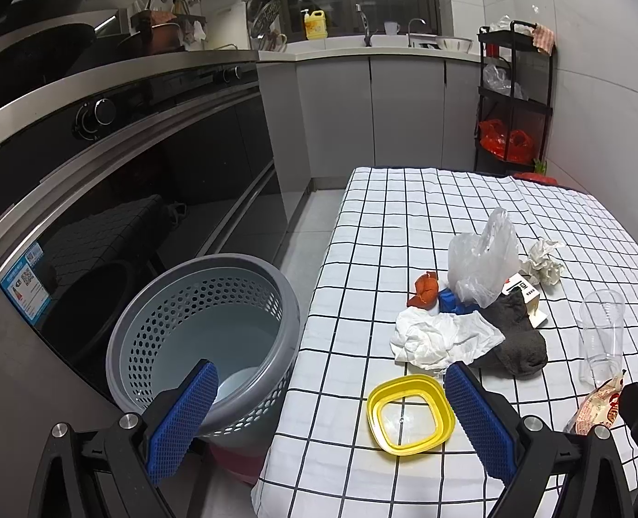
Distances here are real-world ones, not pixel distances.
The direct distance between pixel (97, 274) and pixel (269, 410) works out to 0.295 m.
Measured from the camera, pixel (319, 249) is 1.147 m away.
Pixel (151, 415) is at a depth of 0.066 m.
Pixel (97, 274) lies at roughly 0.303 m from the camera.
Pixel (151, 415) and pixel (177, 416) sit about 0.009 m from each other.
Looking through the camera, pixel (145, 328) is about 0.362 m away.
